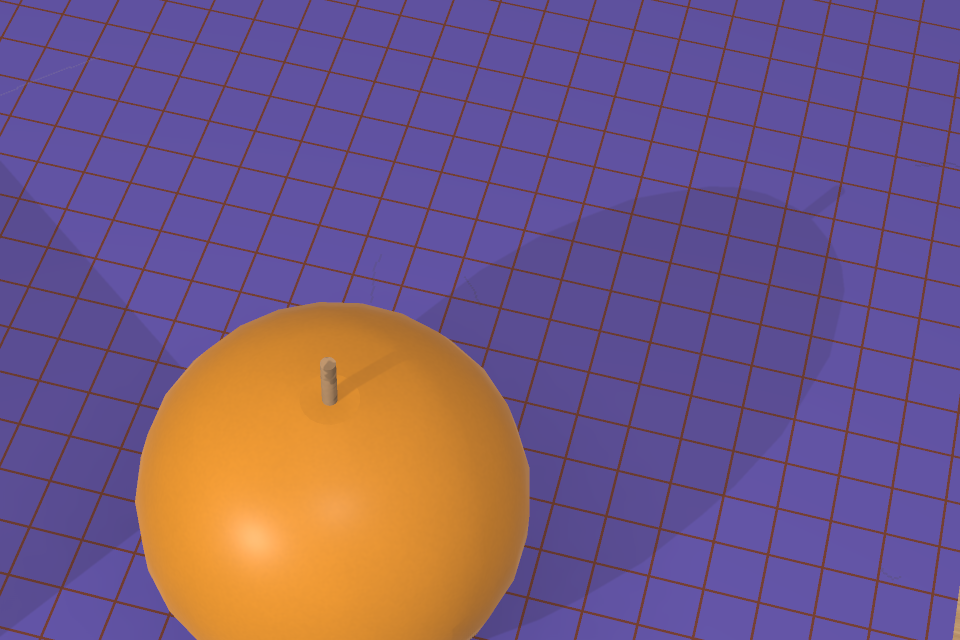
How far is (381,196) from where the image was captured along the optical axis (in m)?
0.426

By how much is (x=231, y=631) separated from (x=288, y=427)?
0.114 ft

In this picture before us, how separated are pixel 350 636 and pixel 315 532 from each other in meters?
0.019

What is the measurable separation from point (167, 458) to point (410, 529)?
4.2 centimetres

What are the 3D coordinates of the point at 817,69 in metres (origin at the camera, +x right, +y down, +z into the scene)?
(0.075, -0.056, 0.450)

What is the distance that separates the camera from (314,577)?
31.6cm

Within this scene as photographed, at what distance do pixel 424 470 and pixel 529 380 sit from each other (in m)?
0.083

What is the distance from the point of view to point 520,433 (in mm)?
393

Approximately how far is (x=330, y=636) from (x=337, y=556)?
1.4 cm

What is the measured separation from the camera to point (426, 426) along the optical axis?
323 mm

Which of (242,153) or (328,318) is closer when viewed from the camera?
(328,318)

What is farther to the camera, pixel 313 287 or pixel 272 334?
pixel 313 287

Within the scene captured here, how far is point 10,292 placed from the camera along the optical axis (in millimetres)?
408

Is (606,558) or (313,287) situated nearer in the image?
(606,558)

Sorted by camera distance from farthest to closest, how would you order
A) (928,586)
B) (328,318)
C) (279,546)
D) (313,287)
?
(313,287) → (928,586) → (328,318) → (279,546)

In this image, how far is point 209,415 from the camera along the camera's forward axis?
326 mm

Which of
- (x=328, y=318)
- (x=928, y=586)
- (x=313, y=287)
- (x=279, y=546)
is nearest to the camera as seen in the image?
(x=279, y=546)

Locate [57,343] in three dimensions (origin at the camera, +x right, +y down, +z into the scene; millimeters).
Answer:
(-84, 5, 401)

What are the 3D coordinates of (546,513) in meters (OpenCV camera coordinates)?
(0.013, 0.037, 0.383)

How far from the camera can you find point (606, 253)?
419 mm

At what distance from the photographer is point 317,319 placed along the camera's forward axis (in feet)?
1.105

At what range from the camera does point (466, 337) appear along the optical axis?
1.331ft
